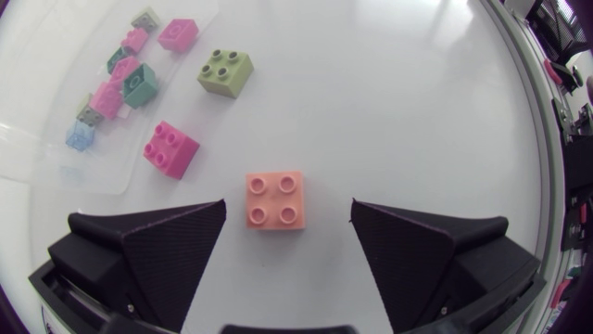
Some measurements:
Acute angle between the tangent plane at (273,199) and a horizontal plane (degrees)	2
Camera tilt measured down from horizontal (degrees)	76
